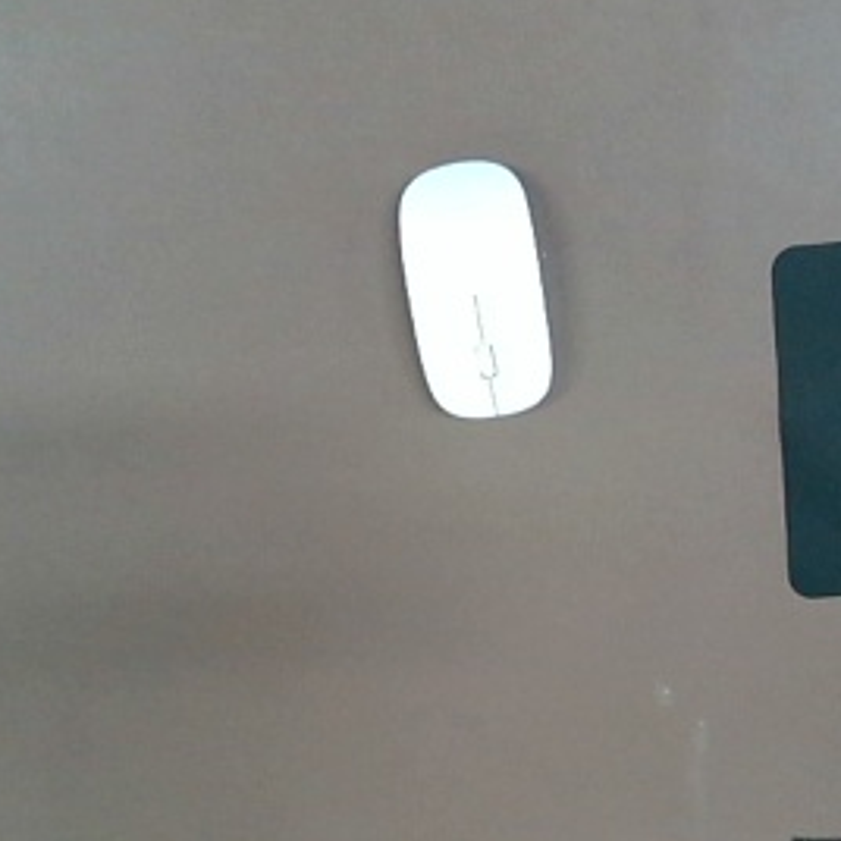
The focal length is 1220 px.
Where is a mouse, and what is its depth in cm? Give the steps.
Location: (462, 211)
Edges: (456, 161), (494, 415)
Span in pixels = sqrt((494 - 456)^2 + (415 - 161)^2) = 257 px
Actual span ≈ 11.3 cm
Depth = focal length * actual span / span in pixels = 1220 * 11.3 / 257 = 53.6 cm
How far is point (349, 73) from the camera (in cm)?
52.7
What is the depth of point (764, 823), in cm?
58.4
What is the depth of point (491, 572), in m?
0.565
